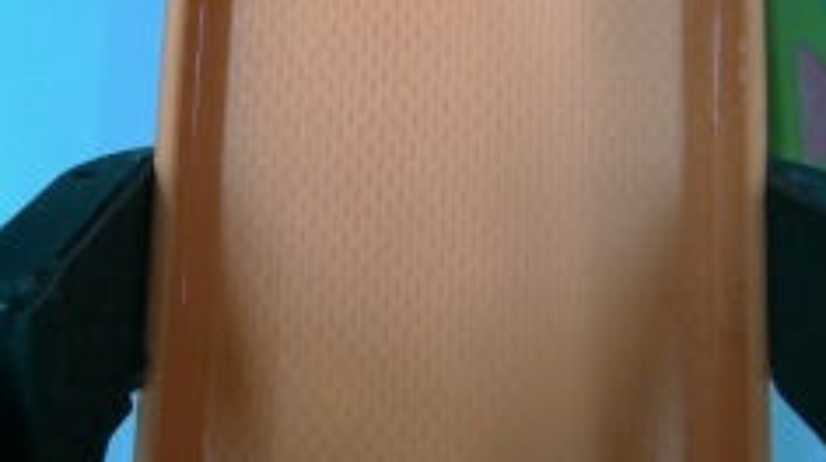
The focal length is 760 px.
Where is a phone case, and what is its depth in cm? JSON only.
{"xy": [460, 316], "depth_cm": 8.5}
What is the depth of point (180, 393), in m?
0.082
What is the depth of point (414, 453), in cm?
8.3
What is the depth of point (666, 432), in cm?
8.4
